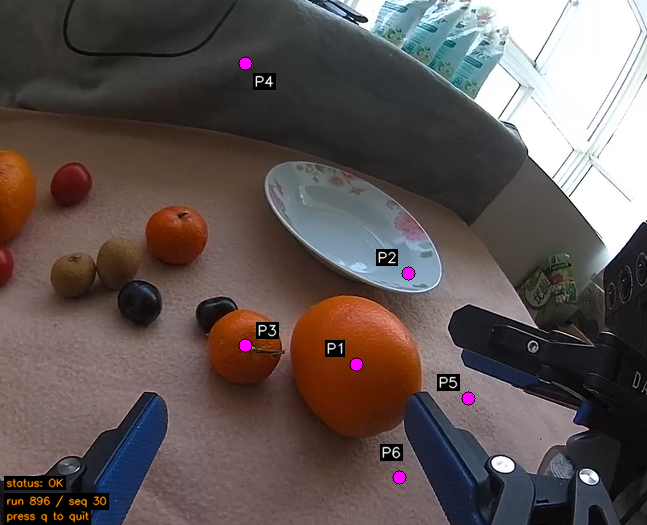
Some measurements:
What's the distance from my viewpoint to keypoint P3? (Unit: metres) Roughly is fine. About 0.15m
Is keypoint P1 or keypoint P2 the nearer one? Keypoint P1
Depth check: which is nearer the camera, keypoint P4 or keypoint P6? Keypoint P6
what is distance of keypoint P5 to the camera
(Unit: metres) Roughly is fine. About 0.23m
